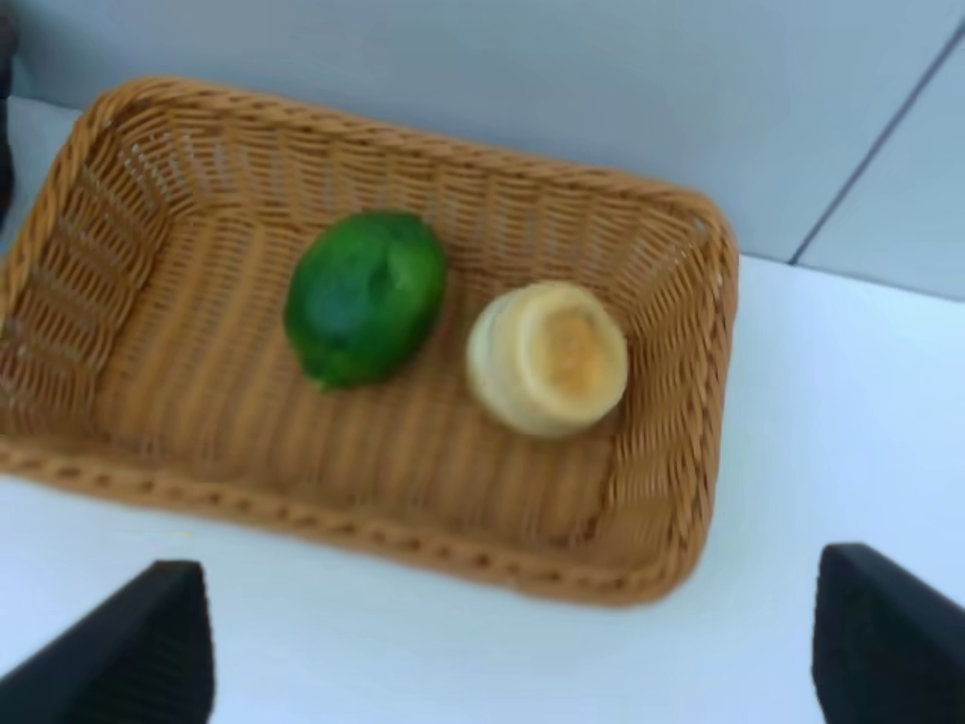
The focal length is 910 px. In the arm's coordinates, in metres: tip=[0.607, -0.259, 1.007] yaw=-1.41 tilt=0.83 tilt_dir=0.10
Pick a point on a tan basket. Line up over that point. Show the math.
Tan basket: at (379, 521)
Spot straight below the gripper: below the image
Error right in the image ≈ -0.029 m
Error up in the image ≈ 0.070 m
Image right, in the arm's axes = (cos(yaw), sin(yaw)) = (cos(-1.41), sin(-1.41)) = (0.160, -0.987)
Image up, in the arm's axes = (-sin(yaw), cos(yaw)) = (0.987, 0.160)
Move = error right × image right + error up × image up = -0.029 × (0.160, -0.987) + 0.070 × (0.987, 0.160) = (0.064, 0.040) m
New position = tip + move = (0.607, -0.259) + (0.064, 0.040) = (0.671, -0.219) m
Distance to move = √(0.064² + 0.040²) = 0.075 m
Already lined up (within 0.02 m)? 0.075 ≥ 0.02, so no
